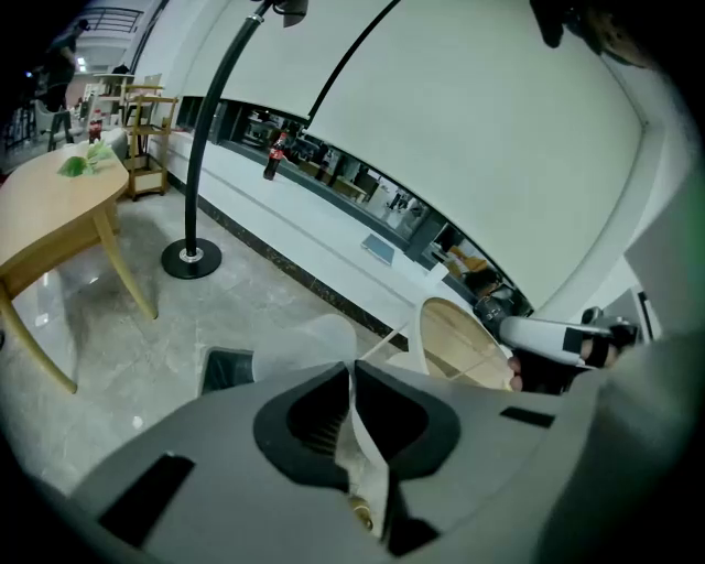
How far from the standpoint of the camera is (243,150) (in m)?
0.899

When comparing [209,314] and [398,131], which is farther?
[398,131]

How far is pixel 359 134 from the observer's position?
63.2cm

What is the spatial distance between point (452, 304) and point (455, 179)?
55.8 cm

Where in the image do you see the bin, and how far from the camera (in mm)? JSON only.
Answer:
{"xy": [224, 370], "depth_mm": 265}

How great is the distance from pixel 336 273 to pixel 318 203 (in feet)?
1.300

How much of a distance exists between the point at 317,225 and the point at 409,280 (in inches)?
18.08

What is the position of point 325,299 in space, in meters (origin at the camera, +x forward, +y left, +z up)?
(0.879, 0.138, -0.097)

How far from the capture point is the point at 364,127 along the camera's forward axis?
61.0cm

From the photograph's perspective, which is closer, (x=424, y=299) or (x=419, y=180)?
(x=424, y=299)

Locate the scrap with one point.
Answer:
(365,443)

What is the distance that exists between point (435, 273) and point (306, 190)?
85.9 cm

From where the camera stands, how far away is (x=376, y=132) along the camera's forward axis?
610 mm

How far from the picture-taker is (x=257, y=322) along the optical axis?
604 mm

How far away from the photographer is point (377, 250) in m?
0.697

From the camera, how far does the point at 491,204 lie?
0.599 meters

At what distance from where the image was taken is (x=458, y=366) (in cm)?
62.2

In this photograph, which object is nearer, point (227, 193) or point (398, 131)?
point (398, 131)

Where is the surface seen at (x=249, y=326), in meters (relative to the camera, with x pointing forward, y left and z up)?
(0.574, 0.393, -0.177)
